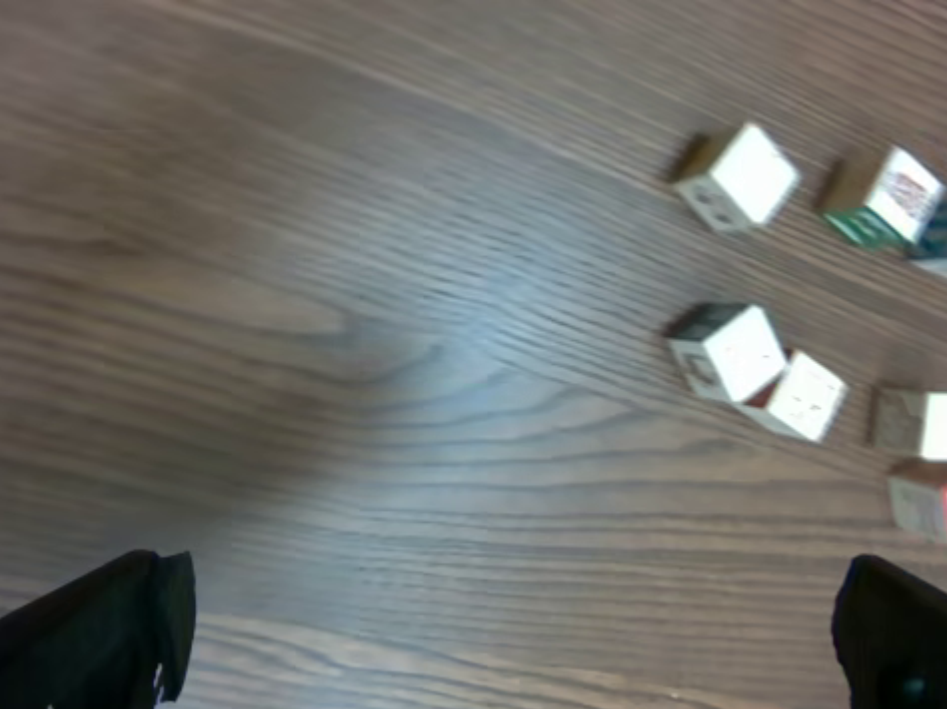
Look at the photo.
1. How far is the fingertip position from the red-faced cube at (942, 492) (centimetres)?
~30.0 cm
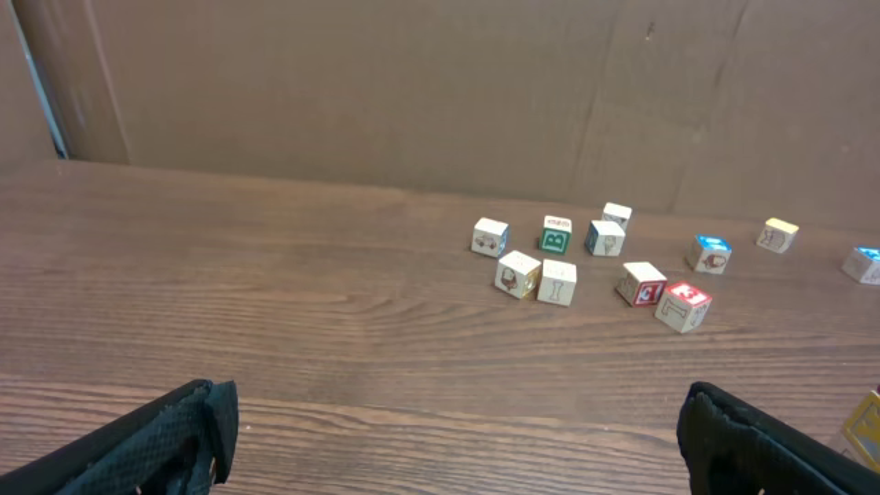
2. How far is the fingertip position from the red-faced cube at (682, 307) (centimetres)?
~36.3 cm
